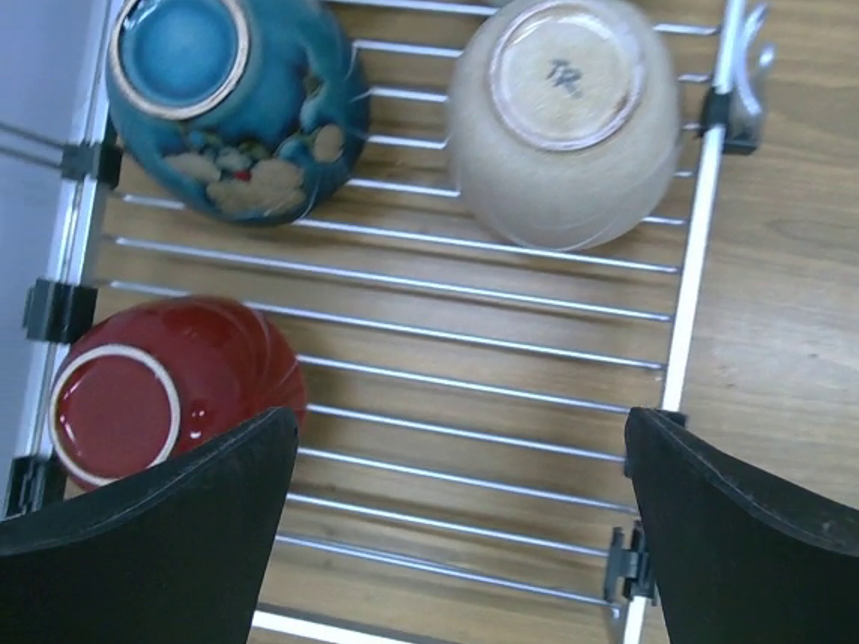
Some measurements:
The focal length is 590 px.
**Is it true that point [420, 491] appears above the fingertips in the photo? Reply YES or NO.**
NO.

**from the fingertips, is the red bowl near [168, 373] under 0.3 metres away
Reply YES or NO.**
YES.

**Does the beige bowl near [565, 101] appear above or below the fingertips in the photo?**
Above.

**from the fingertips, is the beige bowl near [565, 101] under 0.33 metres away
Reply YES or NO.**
YES.

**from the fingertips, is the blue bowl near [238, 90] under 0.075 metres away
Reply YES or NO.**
NO.

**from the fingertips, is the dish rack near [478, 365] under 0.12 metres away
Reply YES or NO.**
NO.

